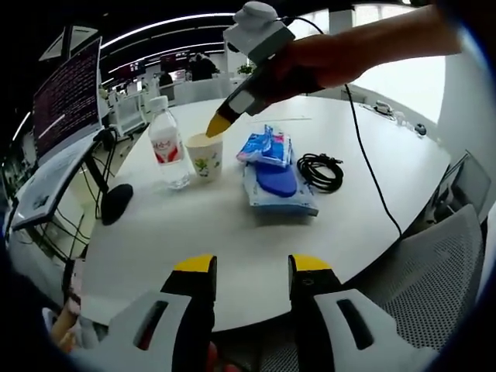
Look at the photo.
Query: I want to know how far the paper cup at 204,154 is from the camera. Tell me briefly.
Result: Depth: 27.1 cm.
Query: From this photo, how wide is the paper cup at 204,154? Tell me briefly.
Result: It's about 5.8 cm across.
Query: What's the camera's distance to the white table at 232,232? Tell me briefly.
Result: It's 22.7 cm away.
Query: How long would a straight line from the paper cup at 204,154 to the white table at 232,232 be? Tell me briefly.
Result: They're about 13.9 cm apart.
